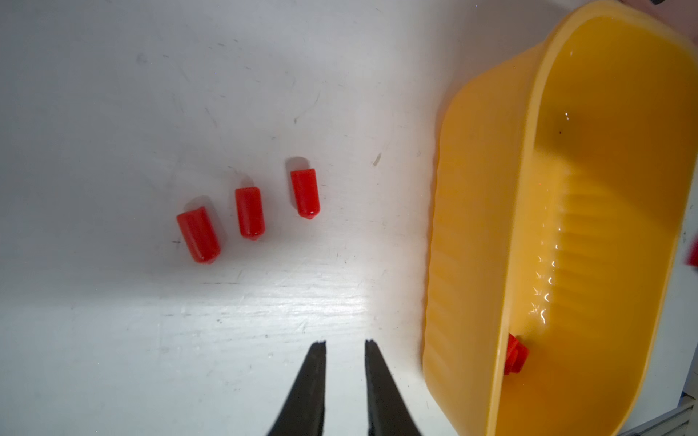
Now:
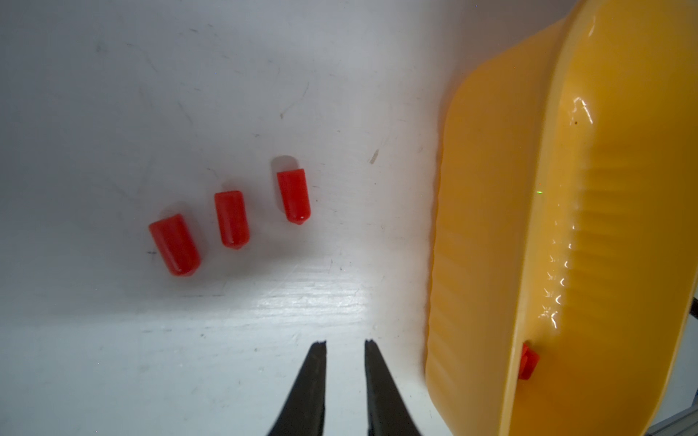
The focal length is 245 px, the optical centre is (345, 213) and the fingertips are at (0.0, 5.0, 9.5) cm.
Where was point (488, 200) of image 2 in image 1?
[479, 198]
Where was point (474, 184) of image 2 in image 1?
[467, 184]
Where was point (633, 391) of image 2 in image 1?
[615, 382]
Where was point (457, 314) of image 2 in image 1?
[452, 304]
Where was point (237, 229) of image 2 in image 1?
[255, 222]
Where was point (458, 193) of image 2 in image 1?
[453, 193]
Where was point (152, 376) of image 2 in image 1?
[171, 358]
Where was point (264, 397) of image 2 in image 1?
[272, 382]
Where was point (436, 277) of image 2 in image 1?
[433, 272]
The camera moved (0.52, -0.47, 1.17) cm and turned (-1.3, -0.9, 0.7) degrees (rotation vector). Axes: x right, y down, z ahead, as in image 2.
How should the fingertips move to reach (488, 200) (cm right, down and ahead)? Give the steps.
In image 1: (479, 198)
Lens distortion: small
With the camera's turn undone = (479, 198) rotated by (1.3, 0.9, -0.7) degrees = (484, 191)
Parallax in y = 191 − 200 = -9 px, too small to triangulate
Depth by eye ≈ 10.3 cm
Right of the camera = (x − centre x) × depth / focal length = (488 − 345) × 10.3 / 245 = 6.0 cm
Down from the camera = (y − centre y) × depth / focal length = (200 − 213) × 10.3 / 245 = -0.5 cm
Offset = (right, down, depth) − fingertips = (6.0, -0.5, 10.3) − (0.0, 5.0, 9.5) = (6.0, -5.5, 0.8) cm
Between the fingers? no
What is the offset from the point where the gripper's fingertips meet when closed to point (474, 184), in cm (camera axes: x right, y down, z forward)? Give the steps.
In image 1: (467, 184)
Lens distortion: small
With the camera's turn undone = (467, 184) rotated by (1.3, 0.9, -0.7) degrees = (472, 177)
Parallax in y = 177 − 184 = -7 px, too small to triangulate
Depth by eye ≈ 11.2 cm
Right of the camera = (x − centre x) × depth / focal length = (474 − 345) × 11.2 / 245 = 5.9 cm
Down from the camera = (y − centre y) × depth / focal length = (184 − 213) × 11.2 / 245 = -1.3 cm
Offset = (right, down, depth) − fingertips = (5.9, -1.3, 11.2) − (0.0, 5.0, 9.5) = (5.9, -6.3, 1.7) cm
Between the fingers? no
